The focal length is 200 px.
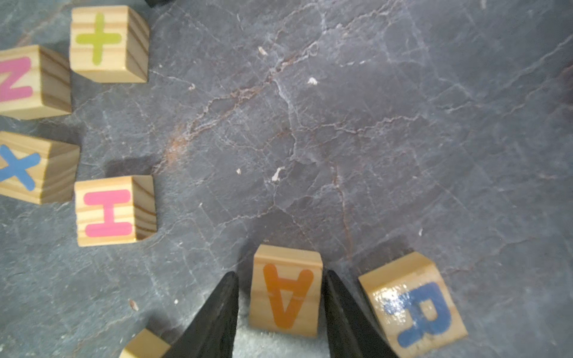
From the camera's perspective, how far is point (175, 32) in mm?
110

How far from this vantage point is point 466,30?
9.6 centimetres

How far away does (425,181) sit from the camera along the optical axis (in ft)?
0.32

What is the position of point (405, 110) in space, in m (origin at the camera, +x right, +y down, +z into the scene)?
(0.060, -0.029, 0.098)

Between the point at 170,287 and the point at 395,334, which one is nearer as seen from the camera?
the point at 395,334

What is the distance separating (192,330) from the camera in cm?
6.2

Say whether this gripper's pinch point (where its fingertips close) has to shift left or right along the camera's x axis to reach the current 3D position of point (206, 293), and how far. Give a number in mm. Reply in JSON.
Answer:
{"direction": "left", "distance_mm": 40}

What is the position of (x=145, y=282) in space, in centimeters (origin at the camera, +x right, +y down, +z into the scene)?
(-7.4, 5.5, 10.8)

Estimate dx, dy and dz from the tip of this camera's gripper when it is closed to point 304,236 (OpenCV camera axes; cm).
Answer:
(1.1, -2.1, 0.6)

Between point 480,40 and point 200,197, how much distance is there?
0.16 m

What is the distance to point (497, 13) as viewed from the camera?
3.74 inches

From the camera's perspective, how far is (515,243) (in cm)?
9.2

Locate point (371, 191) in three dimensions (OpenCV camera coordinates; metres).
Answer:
(0.044, 0.008, 0.098)

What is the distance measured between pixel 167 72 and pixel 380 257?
14.3 centimetres

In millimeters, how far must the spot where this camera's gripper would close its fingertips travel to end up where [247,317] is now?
27

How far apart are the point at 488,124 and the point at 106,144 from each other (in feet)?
0.65

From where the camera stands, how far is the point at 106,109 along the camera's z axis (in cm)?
11.2

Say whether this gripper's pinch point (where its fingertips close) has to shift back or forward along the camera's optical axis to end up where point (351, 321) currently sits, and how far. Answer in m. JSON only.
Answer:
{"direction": "back", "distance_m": 0.028}

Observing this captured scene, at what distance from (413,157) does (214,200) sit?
102 millimetres

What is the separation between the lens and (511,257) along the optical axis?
0.09 meters

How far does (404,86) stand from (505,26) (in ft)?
0.17

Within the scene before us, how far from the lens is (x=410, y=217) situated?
0.10m

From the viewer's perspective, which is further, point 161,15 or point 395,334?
point 161,15

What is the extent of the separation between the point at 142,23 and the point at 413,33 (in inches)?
5.50
